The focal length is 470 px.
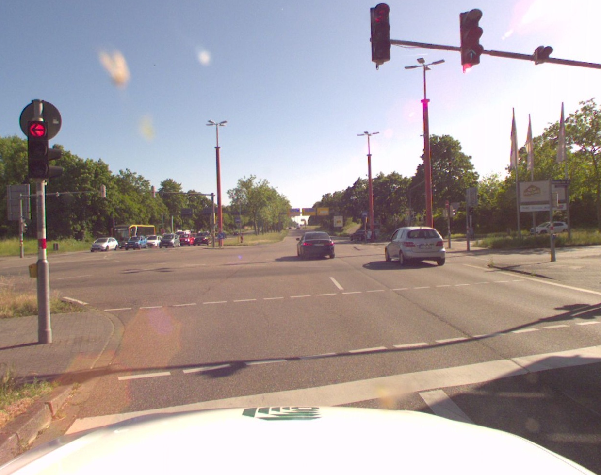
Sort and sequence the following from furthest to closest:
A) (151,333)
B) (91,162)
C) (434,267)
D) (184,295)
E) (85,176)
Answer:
(91,162), (85,176), (434,267), (184,295), (151,333)

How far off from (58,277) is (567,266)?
736 inches

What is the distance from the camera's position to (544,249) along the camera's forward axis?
30.0 m

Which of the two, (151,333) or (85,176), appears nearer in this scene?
(151,333)

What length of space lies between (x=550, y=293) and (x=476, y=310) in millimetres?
3311

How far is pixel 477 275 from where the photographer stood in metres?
15.2

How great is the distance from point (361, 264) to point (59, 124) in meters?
15.6

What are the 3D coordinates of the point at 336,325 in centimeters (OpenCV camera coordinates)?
(56, 141, 773)

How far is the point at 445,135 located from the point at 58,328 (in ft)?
220

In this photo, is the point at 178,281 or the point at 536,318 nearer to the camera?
the point at 536,318

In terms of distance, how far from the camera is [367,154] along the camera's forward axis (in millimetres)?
55390

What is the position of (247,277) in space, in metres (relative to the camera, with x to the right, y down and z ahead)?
(-1.81, 1.33, 15.58)

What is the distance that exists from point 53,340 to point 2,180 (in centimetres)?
8012

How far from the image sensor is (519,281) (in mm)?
13845

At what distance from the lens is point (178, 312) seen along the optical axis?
30.2 feet

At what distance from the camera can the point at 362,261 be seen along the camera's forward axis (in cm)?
2245

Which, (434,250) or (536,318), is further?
(434,250)

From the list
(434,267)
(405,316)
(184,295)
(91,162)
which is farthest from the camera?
(91,162)

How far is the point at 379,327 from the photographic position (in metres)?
7.52

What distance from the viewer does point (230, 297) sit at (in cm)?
1118

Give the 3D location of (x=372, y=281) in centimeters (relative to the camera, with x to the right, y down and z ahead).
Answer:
(209, 128, 1410)

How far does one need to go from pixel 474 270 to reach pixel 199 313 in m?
11.6

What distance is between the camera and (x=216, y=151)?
1877 inches
